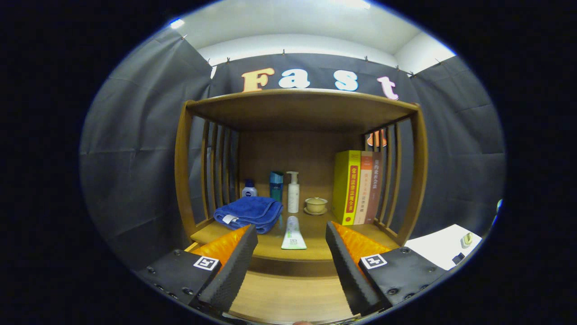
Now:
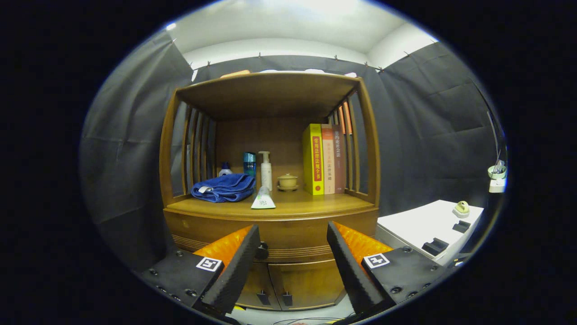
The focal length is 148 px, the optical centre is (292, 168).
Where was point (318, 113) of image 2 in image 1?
[356, 130]
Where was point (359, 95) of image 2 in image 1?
[414, 126]
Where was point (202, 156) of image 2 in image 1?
[224, 173]
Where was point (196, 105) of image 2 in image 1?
[214, 119]
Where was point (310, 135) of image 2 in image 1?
[348, 163]
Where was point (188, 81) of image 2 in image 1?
[207, 78]
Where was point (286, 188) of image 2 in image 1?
[313, 213]
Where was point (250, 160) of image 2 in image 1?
[277, 180]
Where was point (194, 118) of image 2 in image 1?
[212, 133]
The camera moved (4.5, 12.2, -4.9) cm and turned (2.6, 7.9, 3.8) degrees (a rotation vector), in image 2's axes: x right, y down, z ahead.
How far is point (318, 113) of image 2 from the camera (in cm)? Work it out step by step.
Match in image 1: (356, 130)
Lens distortion: too large to triangulate
Depth by eye: about 60.2 cm
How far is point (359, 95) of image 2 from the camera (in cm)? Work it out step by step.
Match in image 1: (414, 126)
Lens distortion: too large to triangulate
Depth by eye: about 34.2 cm
